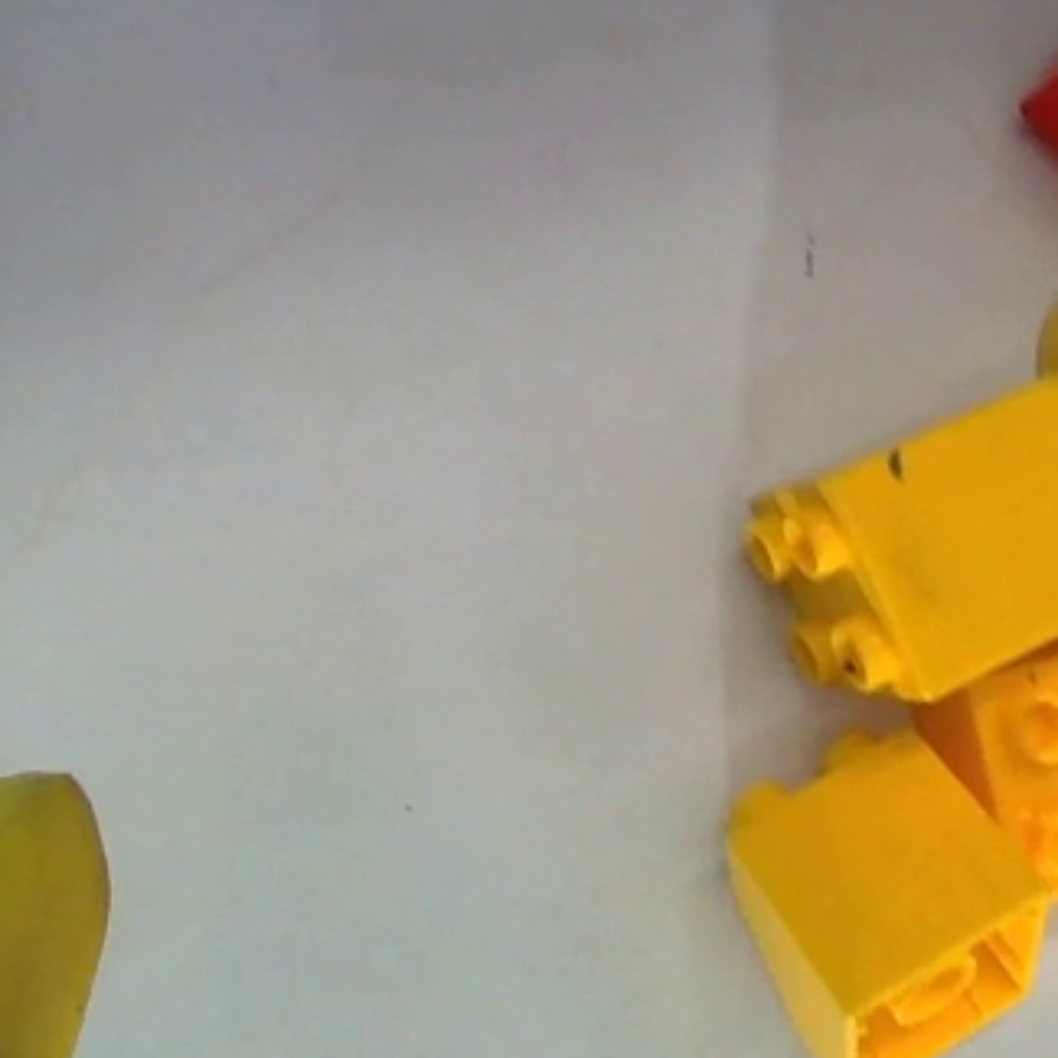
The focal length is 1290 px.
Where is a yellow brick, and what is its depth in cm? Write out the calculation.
Pixel: (889, 902)
Edge pixels: (810, 785), (967, 1033)
Span in pixels = √((967 − 810)² + (1033 − 785)²) = 294 px
Real span ≈ 4.1 cm
Distance from the camera = focal length × real span / span in pixels = 1290 × 4.1 / 294 = 18.0 cm
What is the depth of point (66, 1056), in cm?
9.0
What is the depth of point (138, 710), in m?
0.172
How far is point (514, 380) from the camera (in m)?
0.192
